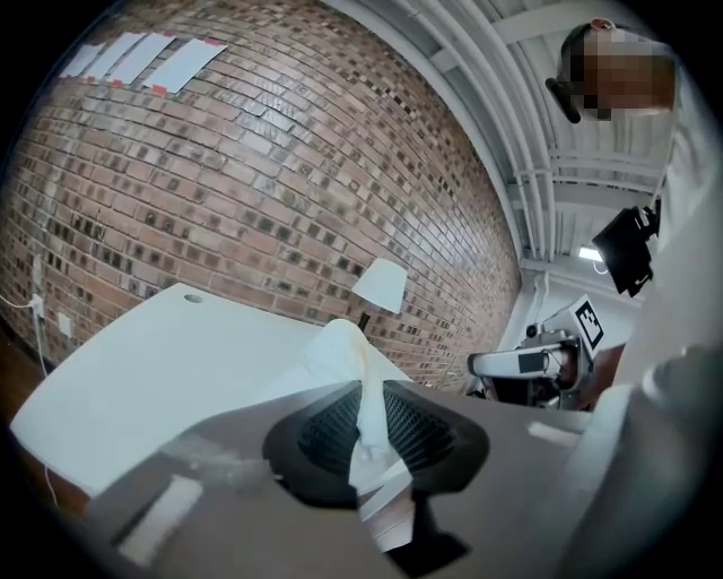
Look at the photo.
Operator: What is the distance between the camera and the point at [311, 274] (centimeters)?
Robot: 65.0 cm, roughly.
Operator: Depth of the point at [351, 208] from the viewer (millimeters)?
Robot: I'd estimate 660 mm.
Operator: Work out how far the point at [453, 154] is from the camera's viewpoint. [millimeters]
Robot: It's 873 mm away.
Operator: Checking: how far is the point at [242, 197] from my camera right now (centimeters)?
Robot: Around 44.8 cm.
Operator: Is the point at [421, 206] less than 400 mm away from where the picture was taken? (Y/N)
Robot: N
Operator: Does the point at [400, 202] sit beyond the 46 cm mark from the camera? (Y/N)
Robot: Y
